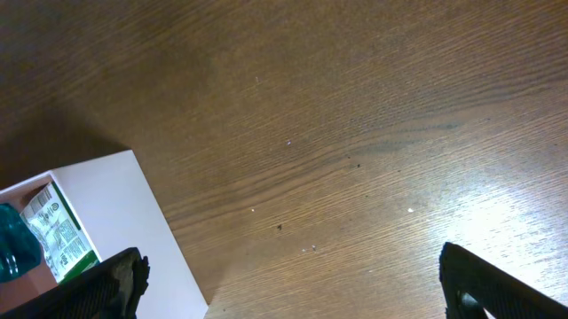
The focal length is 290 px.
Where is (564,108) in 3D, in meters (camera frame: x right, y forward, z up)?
(0.239, 0.241, 0.042)

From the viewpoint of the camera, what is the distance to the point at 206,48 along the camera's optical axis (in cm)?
26.2

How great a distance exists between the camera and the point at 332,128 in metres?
0.26

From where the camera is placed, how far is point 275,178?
27.8cm

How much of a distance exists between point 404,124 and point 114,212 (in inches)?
10.18

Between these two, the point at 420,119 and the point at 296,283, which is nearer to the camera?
the point at 420,119

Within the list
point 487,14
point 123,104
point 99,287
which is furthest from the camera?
point 123,104

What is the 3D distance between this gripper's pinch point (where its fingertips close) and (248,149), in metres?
0.19

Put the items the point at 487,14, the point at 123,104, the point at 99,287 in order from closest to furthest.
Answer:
the point at 99,287 < the point at 487,14 < the point at 123,104

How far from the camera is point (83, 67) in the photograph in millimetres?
277

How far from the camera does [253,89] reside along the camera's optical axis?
0.868ft

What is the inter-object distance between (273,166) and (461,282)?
205mm

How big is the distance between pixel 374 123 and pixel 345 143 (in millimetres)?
31

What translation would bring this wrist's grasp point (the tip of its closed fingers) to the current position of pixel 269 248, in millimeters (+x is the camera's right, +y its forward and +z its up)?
(-12, 198, -57)

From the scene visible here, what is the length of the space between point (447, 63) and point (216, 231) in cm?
26.5

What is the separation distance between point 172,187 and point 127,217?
2.14 inches

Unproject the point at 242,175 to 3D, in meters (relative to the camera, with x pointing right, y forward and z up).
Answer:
(-0.038, 0.281, -0.016)

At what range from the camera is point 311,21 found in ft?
0.82

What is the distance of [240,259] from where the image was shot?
299 mm

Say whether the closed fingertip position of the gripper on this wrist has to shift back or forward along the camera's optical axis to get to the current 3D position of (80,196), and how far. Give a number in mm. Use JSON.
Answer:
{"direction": "forward", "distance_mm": 115}

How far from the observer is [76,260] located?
10.26 inches

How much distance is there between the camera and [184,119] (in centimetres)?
27.7

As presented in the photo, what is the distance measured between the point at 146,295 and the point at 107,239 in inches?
2.33

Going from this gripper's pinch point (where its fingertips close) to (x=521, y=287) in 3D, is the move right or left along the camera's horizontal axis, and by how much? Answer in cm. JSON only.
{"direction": "right", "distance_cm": 5.5}

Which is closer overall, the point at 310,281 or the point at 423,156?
the point at 423,156

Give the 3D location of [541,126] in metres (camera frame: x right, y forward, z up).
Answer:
(0.224, 0.245, 0.028)

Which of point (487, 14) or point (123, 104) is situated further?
point (123, 104)
